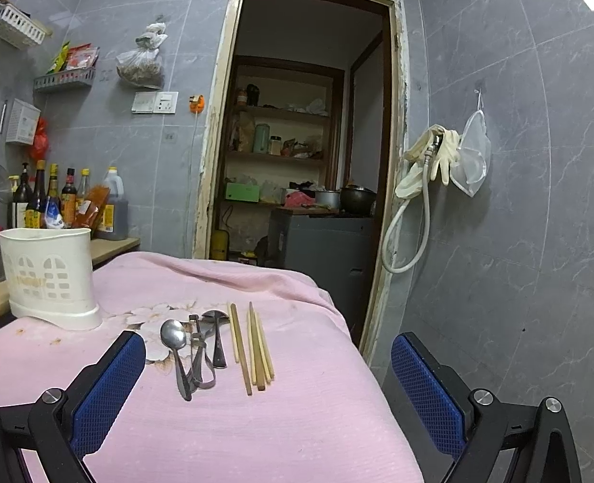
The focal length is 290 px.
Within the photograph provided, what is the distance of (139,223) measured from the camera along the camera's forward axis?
0.942 meters

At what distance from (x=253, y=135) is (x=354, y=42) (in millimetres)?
1106

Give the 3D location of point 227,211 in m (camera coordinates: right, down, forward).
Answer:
(-0.540, -0.238, 2.240)

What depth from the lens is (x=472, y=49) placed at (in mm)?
715

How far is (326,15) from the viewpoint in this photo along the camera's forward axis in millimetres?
1510

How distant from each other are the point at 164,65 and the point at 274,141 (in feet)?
4.699

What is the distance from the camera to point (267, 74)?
7.145 feet

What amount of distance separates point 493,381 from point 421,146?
79.5 centimetres

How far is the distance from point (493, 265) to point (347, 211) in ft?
3.106

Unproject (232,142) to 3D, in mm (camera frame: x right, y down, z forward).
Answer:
(-498, -785, 2198)

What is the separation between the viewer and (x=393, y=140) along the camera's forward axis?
3.589ft

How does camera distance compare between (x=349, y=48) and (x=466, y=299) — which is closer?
(x=466, y=299)

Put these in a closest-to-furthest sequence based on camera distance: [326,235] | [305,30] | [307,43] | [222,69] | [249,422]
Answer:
[249,422] → [222,69] → [326,235] → [305,30] → [307,43]

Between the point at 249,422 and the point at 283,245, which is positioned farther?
the point at 283,245

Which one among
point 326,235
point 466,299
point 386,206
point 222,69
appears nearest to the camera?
point 466,299

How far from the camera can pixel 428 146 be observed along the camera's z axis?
91.8 centimetres

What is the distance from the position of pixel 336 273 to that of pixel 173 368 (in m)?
1.267

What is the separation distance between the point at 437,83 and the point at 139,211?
1.252 metres

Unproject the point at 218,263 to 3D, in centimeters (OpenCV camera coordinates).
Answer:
(-18.2, 5.0, 66.2)

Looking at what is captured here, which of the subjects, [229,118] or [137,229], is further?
[229,118]

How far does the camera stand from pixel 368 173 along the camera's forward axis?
1748 mm

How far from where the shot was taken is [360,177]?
1872 mm

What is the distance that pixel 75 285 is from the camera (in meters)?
0.291
